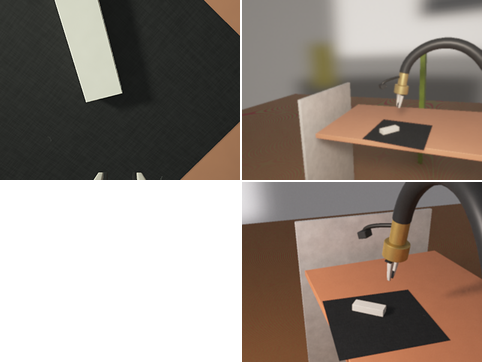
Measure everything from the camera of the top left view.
The photo places point x=162, y=127 at a depth of 30.0 cm.
The z-distance from the camera to the block at x=88, y=39 is 23.8 cm.
Point x=128, y=106 lies at roughly 28.9 cm from the camera.
